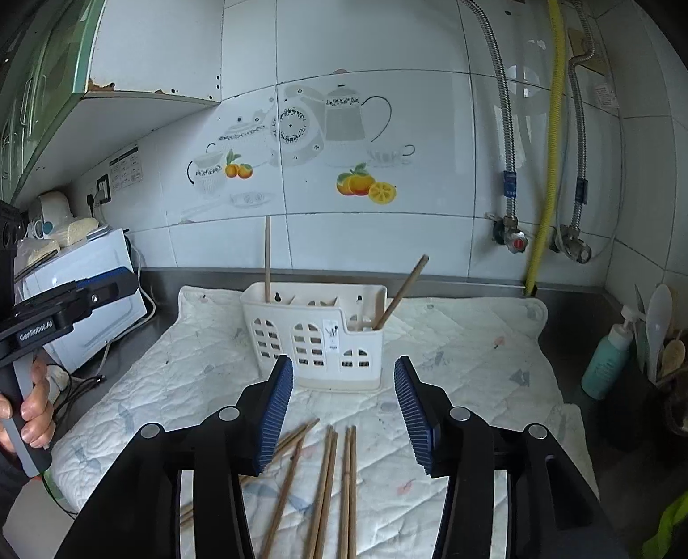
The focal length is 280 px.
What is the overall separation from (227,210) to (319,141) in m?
0.235

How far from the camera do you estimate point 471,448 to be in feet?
0.193

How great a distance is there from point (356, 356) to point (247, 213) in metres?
0.347

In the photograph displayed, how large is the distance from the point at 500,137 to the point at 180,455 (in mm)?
508

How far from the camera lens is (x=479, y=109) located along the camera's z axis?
34.2 cm

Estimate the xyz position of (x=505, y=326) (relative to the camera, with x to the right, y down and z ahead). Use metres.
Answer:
(0.295, 0.083, 0.436)

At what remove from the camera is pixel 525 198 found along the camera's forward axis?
0.378 meters

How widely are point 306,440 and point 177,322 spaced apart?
466 millimetres

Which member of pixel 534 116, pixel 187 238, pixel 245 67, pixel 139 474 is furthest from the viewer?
pixel 187 238

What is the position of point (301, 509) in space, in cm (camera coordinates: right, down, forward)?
(-4.4, 23.8, 21.0)

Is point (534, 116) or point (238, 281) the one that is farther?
point (238, 281)

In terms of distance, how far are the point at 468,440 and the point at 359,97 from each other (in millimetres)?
470

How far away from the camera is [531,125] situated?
32.4 cm

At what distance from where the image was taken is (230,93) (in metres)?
0.412

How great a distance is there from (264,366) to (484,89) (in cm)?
57.0

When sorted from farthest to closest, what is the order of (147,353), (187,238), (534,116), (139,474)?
(187,238) → (147,353) → (534,116) → (139,474)

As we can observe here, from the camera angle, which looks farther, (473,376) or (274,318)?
(473,376)

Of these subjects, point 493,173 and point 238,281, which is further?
point 238,281

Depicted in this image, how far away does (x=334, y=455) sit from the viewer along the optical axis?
0.895ft

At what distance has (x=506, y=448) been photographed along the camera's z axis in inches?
2.34

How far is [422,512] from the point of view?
197mm

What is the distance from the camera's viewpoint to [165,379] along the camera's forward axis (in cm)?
39.0

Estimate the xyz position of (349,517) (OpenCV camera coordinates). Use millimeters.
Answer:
(7, 236, 198)
